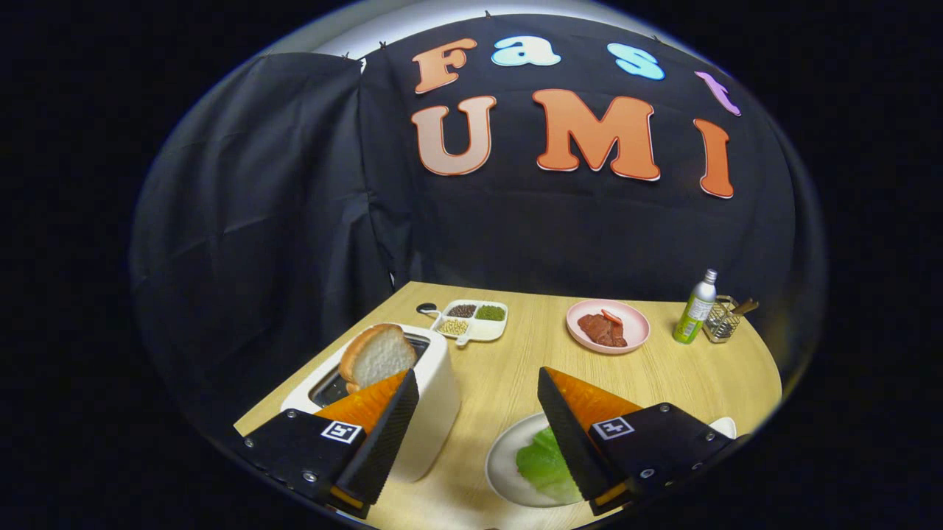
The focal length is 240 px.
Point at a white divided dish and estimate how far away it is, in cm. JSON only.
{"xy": [486, 330], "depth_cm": 52.4}
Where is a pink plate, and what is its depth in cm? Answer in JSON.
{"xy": [636, 328], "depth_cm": 48.4}
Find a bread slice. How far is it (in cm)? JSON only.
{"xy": [378, 358], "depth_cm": 18.9}
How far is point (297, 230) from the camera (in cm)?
63.6
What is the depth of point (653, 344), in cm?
43.0
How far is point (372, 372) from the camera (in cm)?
17.7
